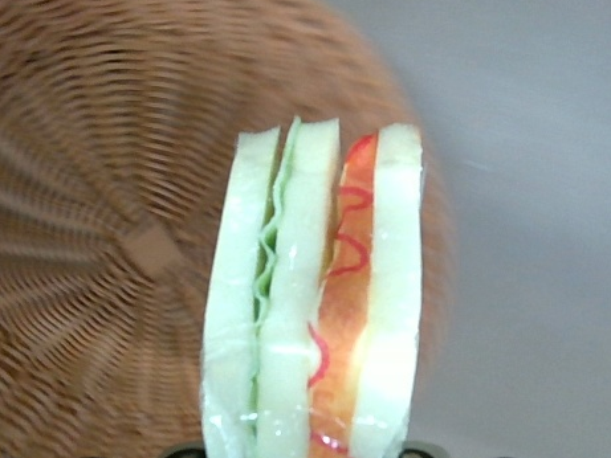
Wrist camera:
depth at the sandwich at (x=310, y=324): 108 millimetres
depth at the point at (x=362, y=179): 125 millimetres
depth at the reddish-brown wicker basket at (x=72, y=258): 292 millimetres
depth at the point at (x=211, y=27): 245 millimetres
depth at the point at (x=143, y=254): 288 millimetres
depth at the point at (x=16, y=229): 290 millimetres
